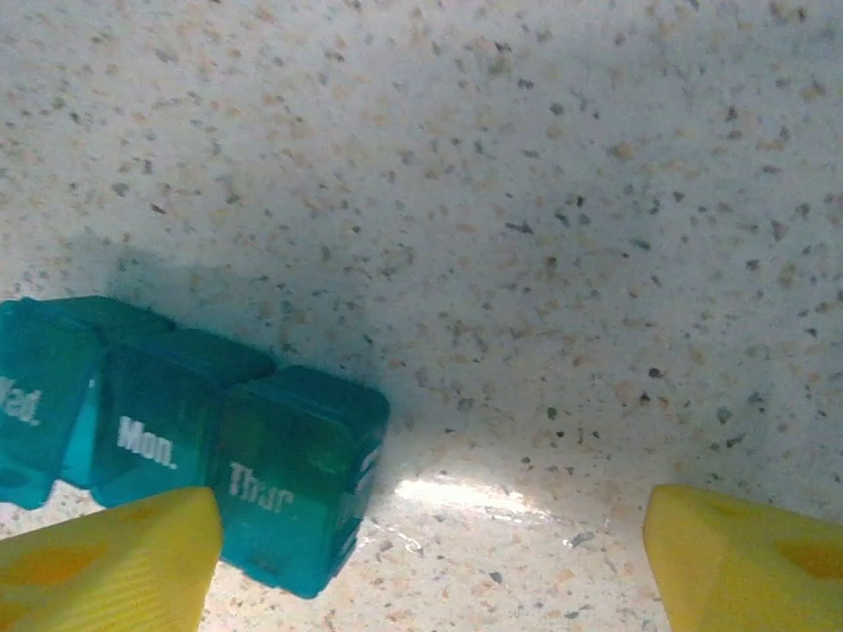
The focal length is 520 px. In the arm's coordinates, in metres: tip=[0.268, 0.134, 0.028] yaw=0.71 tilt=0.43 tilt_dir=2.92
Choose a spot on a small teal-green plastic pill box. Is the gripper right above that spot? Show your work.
Small teal-green plastic pill box: at (54, 341)
Where the gripper would land: (455, 468)
Error right in the image ≈ -0.079 m
Error up in the image ≈ 0.030 m
Image right, in the arm's axes = (cos(yaw), sin(yaw)) = (cos(0.71), sin(0.71)) = (0.758, 0.652)
Image up, in the arm's axes = (-sin(yaw), cos(yaw)) = (-0.652, 0.758)
Move = error right * image right + error up * image up = -0.079 * (0.758, 0.652) + 0.030 * (-0.652, 0.758) = (-0.079, -0.029) m
Goal = tip + move = (0.268, 0.134) + (-0.079, -0.029) = (0.189, 0.105) m
Distance to move = sqrt((-0.079)^2 + (-0.029)^2) = 0.084 m
Lined up (within 0.02 m)? 0.084 >= 0.02, so no
